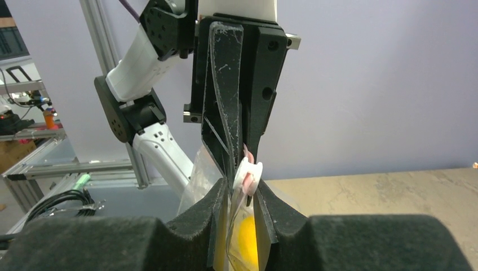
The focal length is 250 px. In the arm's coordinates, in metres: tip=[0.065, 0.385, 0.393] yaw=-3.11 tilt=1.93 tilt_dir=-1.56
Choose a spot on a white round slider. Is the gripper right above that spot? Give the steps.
White round slider: at (248, 176)
Where the gripper would land: below the picture
Offset right in the picture: about 0.006 m
Offset up in the picture: about -0.025 m, ignoring height (the point only appears above the landing spot because of the viewpoint)
Picture right, in the arm's axes = (cos(yaw), sin(yaw)) = (cos(-3.11), sin(-3.11)) = (-1.000, -0.032)
Picture up, in the arm's axes = (-sin(yaw), cos(yaw)) = (0.032, -1.000)
Move = offset right * picture right + offset up * picture up = 0.006 * (-1.000, -0.032) + (-0.025) * (0.032, -1.000) = (-0.007, 0.025) m
Target = tip + move = (0.065, 0.385) + (-0.007, 0.025) = (0.058, 0.410) m
Length of the move = sqrt((-0.007)^2 + 0.025^2) = 0.026 m
Lined up (within 0.02 m)? 0.026 >= 0.02, so no
